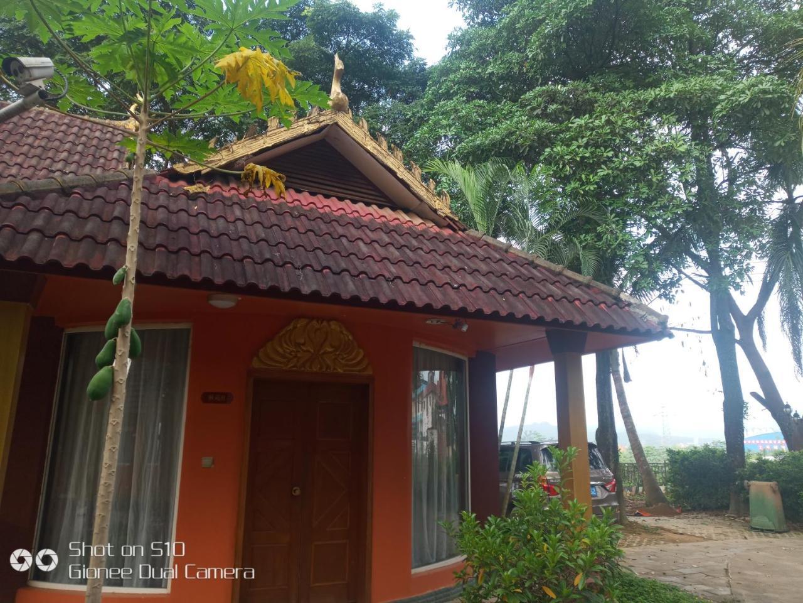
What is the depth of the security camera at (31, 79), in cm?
264.3
